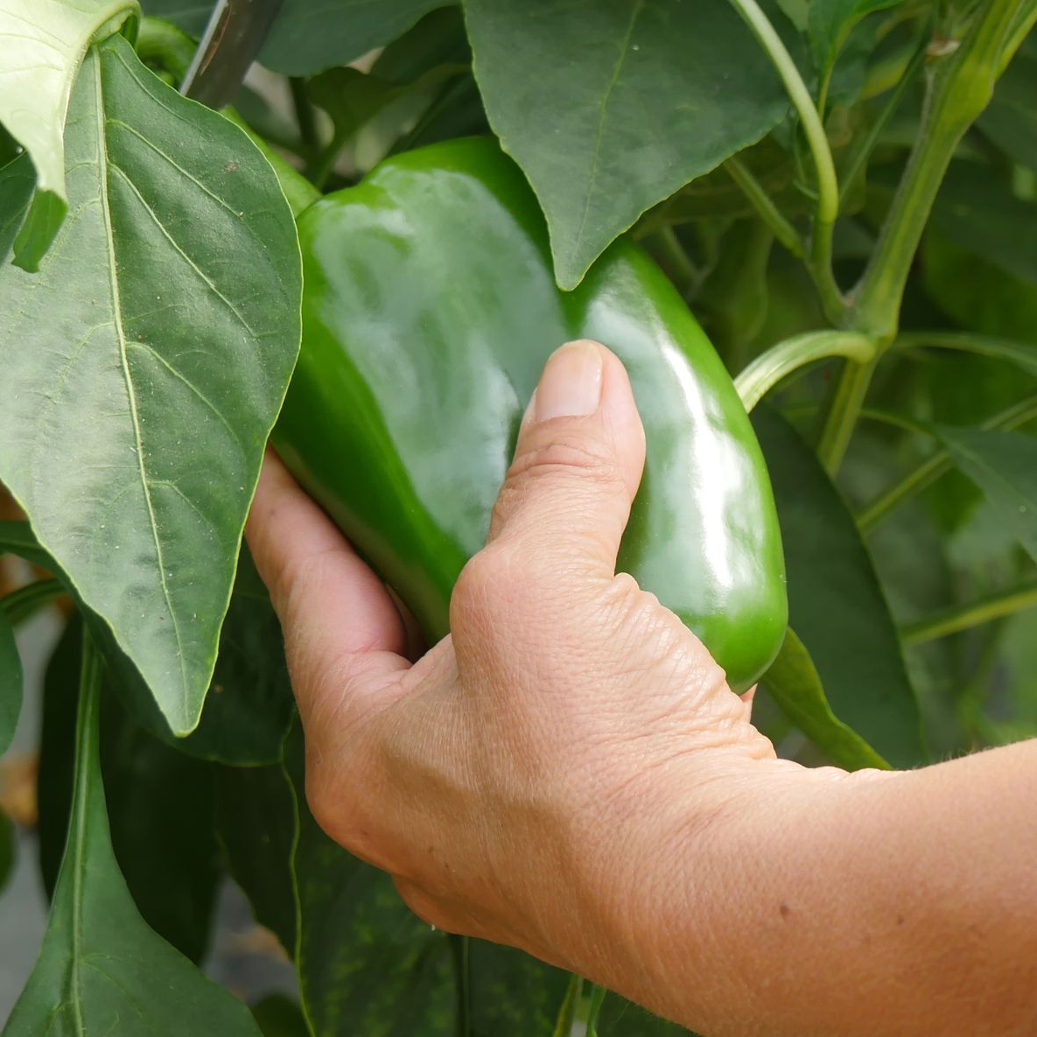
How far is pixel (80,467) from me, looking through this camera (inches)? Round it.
14 inches
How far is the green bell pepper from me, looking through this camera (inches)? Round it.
17 inches
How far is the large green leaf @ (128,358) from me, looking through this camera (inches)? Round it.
14 inches
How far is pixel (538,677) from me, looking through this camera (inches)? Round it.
15 inches
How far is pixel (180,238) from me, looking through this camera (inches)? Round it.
15 inches
